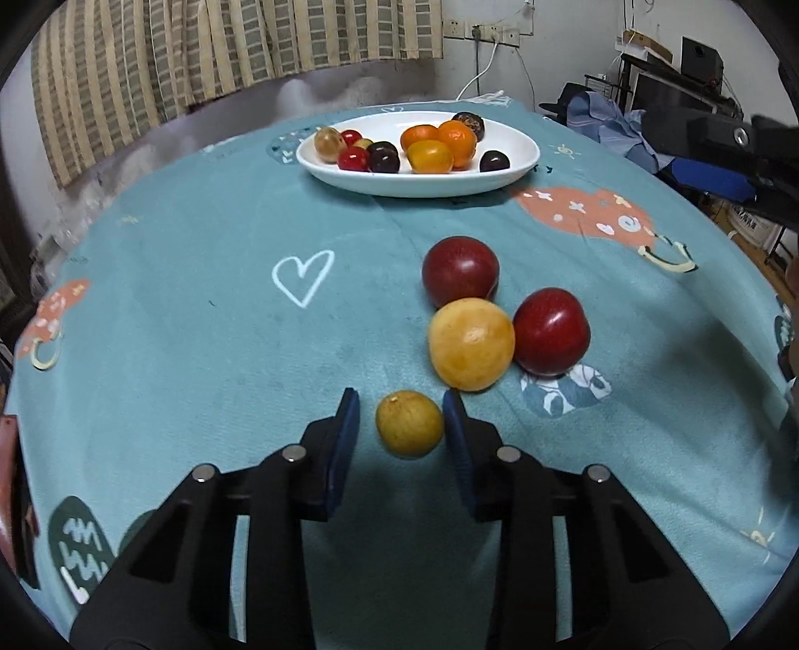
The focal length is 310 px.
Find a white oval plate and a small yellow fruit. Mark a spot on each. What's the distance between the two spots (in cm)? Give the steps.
White oval plate: at (378, 127), depth ≈ 35.3 cm
Small yellow fruit: at (409, 420), depth ≈ 10.6 cm
Gap across the image ≈ 29.1 cm
Depth gap = 35.3 - 10.6 = 24.7 cm
Straight-line distance = √(gap across the image² + depth gap²) = √(29.1² + 24.7²) = 38.2 cm
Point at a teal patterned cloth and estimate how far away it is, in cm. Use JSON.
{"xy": [212, 319], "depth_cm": 16.6}
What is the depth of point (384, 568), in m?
0.084
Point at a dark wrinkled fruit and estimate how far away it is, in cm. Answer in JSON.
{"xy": [473, 120], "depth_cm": 32.2}
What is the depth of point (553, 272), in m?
0.177
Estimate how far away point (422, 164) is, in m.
0.242
